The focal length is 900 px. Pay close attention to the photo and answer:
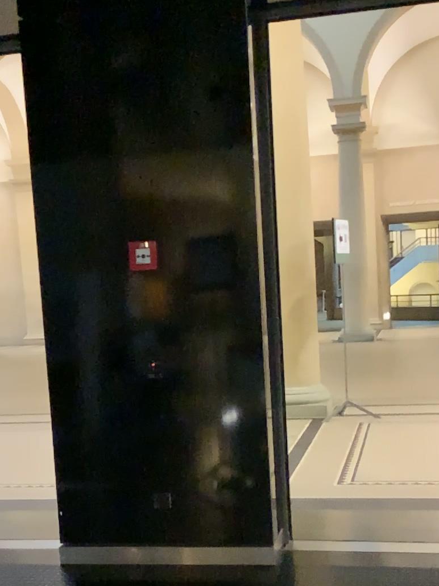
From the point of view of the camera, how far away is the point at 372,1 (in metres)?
4.26

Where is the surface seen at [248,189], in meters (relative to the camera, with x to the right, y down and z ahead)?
(0.13, -0.46, 4.08)

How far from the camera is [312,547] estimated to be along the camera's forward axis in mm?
4621

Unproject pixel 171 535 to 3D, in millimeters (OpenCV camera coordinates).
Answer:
(-242, 1221, 4493)

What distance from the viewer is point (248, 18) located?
13.4 ft

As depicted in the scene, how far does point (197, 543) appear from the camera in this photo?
4.46 meters

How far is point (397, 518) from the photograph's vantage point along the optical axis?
4.76 metres

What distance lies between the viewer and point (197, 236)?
164 inches

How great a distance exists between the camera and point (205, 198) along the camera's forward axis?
13.6ft

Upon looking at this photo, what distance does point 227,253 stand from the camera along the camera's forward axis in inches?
163

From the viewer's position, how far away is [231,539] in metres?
4.42

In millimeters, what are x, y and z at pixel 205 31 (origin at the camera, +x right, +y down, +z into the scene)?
(-60, -1147, 4102)
